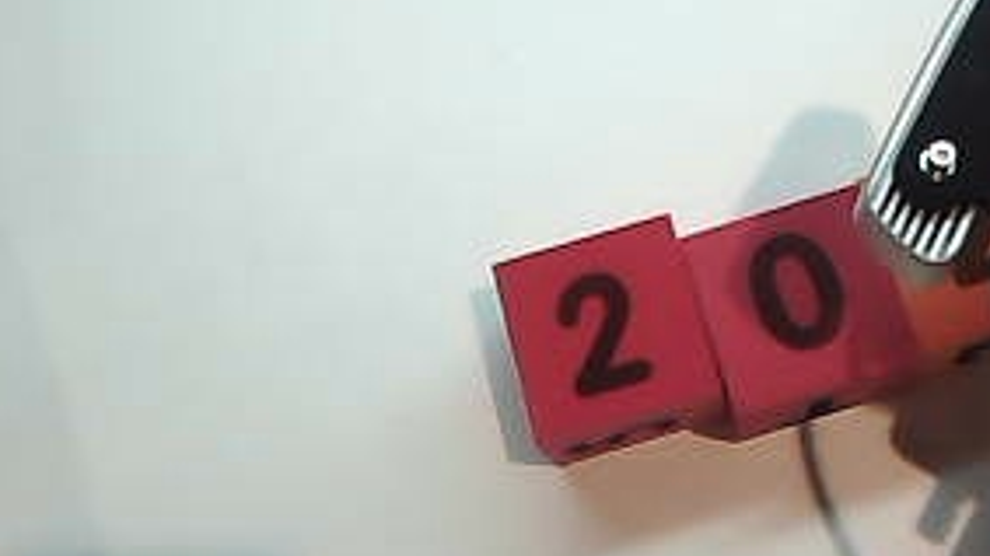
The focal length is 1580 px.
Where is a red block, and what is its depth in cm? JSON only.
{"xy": [603, 323], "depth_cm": 42.0}
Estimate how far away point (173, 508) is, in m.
0.460
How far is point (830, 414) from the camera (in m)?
0.456
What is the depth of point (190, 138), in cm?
50.0
